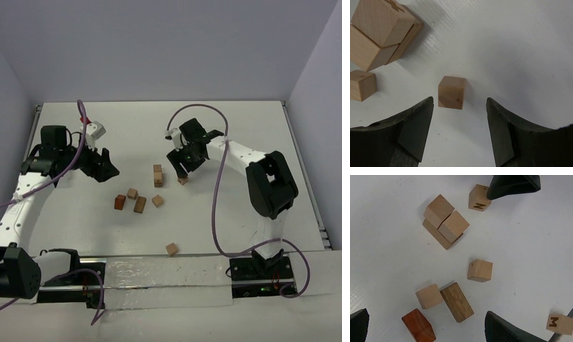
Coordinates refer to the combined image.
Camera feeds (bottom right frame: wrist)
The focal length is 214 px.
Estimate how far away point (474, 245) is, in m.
0.377
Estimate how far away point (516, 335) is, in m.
0.098
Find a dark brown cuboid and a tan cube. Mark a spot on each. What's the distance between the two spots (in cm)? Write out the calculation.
Dark brown cuboid: pixel (456, 301), depth: about 34.3 cm
Tan cube: pixel (429, 295), depth: about 31.8 cm
Offset across the image: about 4.4 cm
Depth offset = 34.3 - 31.8 = 2.5 cm
Distance = sqrt(offset across the image^2 + depth offset^2) = sqrt(4.4^2 + 2.5^2) = 5.1 cm
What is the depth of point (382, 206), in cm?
34.4
